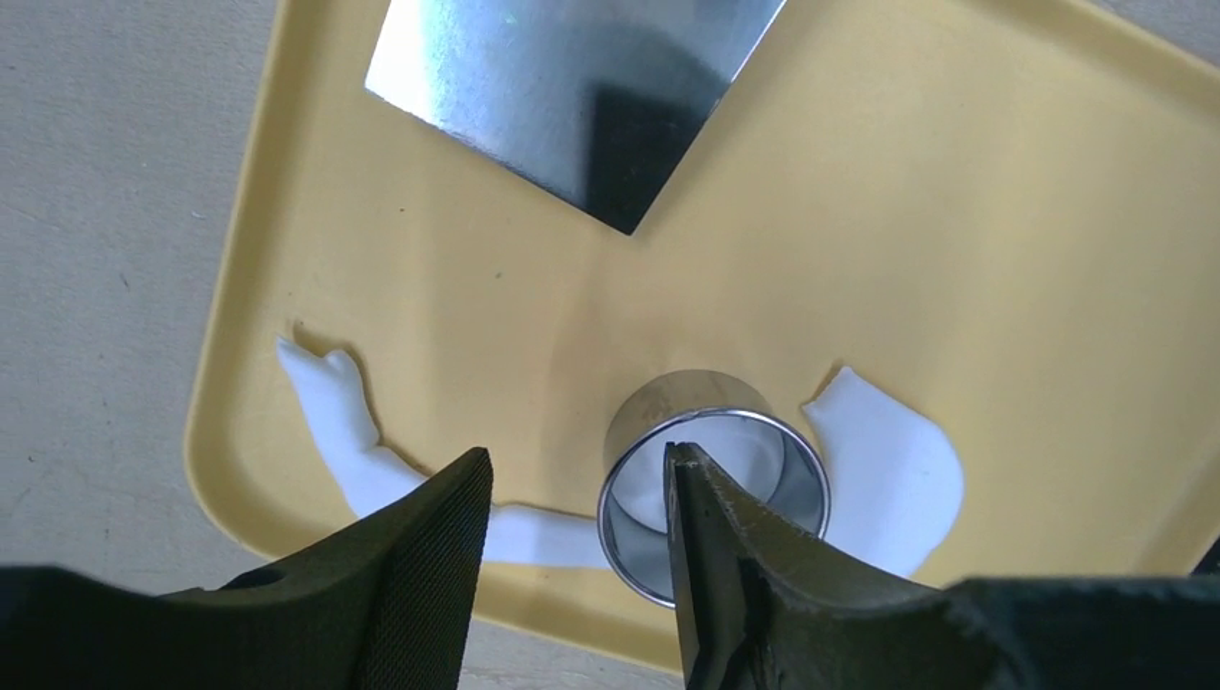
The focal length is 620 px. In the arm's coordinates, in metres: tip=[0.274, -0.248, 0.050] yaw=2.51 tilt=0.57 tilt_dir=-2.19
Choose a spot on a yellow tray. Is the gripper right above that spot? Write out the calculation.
Yellow tray: at (934, 219)
Going straight down, the gripper lands at: (592, 398)
Gap right in the picture ≈ 0.096 m
Gap up in the picture ≈ 0.053 m
Picture right, in the arm's axes = (cos(yaw), sin(yaw)) = (cos(2.51), sin(2.51)) = (-0.807, 0.590)
Picture up, in the arm's axes = (-sin(yaw), cos(yaw)) = (-0.590, -0.807)
Move = gap right · picture right + gap up · picture up = 0.096 · (-0.807, 0.590) + 0.053 · (-0.590, -0.807) = (-0.109, 0.014) m
Target = tip + move = (0.274, -0.248) + (-0.109, 0.014) = (0.165, -0.234) m
Distance to move = √((-0.109)² + 0.014²) = 0.110 m
Lined up (within 0.02 m)? 0.110 ≥ 0.02, so no
